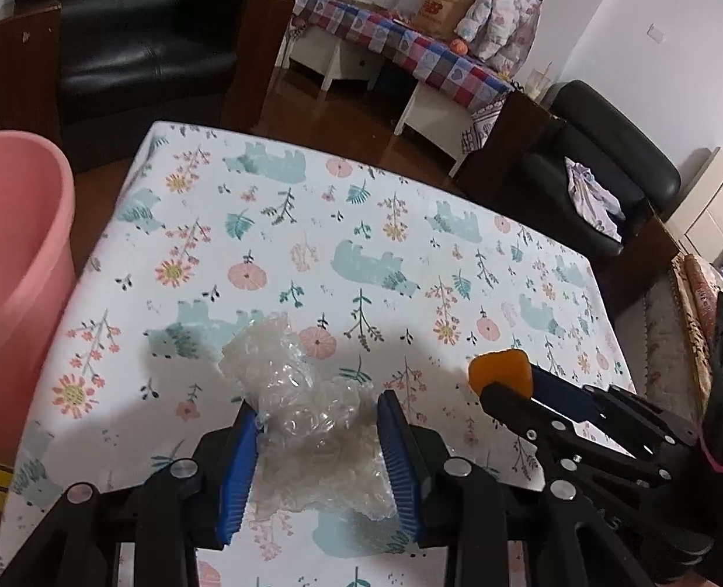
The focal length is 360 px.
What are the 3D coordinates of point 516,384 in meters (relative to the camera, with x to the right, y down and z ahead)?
(0.087, 0.049, 0.182)

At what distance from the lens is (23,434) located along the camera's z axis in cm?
9.5

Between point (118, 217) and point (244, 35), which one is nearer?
point (118, 217)

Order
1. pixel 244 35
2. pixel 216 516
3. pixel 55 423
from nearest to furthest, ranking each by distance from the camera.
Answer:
1. pixel 216 516
2. pixel 55 423
3. pixel 244 35

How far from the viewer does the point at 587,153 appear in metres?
1.445

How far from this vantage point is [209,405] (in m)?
0.154

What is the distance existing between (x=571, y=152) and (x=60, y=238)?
192.3cm

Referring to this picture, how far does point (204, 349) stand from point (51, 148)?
0.178 m

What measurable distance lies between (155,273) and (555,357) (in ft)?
1.042

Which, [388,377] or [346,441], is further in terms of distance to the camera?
[388,377]

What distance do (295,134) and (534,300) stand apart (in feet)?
4.230

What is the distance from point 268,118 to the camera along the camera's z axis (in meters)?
1.362

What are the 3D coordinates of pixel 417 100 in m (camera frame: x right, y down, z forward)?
(0.289, -0.933, 1.550)

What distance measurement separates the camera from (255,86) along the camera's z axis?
105.6 centimetres

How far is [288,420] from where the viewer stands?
104 mm

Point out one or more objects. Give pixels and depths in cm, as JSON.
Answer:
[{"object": "black armchair", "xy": [132, 38], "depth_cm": 76.1}, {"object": "checked cloth", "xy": [413, 67], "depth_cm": 142.6}, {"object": "flowered tablecloth", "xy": [325, 219], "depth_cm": 26.8}, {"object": "black sofa", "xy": [600, 173], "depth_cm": 142.1}, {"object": "peel", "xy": [500, 368], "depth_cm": 18.7}]

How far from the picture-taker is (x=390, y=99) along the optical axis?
207.7 centimetres

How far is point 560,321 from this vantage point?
32.4 cm
